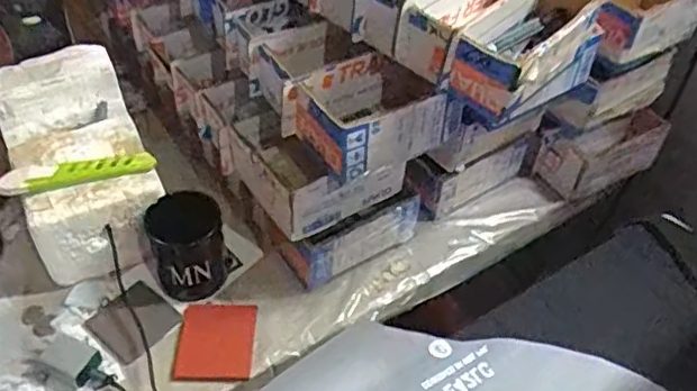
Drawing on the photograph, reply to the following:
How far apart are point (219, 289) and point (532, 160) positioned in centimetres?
43.6

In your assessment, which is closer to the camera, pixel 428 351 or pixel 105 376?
pixel 428 351

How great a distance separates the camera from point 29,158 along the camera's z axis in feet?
2.506

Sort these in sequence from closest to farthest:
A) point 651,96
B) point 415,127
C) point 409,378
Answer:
1. point 409,378
2. point 415,127
3. point 651,96

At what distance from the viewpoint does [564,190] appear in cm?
88.6

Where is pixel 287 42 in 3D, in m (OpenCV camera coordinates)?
(-0.067, -0.167, 0.739)

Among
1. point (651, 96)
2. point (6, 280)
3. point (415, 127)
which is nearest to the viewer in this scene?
point (415, 127)

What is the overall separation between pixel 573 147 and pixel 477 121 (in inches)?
6.78

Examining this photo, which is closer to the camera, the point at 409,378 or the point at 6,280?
the point at 409,378

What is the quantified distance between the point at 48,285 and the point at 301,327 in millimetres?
301

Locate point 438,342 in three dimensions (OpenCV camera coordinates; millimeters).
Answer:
(78, 127, 586)

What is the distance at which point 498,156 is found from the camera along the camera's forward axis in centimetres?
86.1

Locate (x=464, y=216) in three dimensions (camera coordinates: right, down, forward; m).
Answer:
(0.152, 0.027, 0.885)

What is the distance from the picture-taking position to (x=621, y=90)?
84.5 cm

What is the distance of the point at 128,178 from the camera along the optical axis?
2.445 ft

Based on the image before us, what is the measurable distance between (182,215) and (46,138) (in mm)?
195

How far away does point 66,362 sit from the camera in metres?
0.697

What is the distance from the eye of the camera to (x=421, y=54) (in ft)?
2.242

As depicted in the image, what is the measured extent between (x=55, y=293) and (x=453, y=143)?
48.3 centimetres

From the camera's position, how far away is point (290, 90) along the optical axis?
27.00 inches

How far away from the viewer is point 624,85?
0.842m

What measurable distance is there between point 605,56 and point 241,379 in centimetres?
56.4
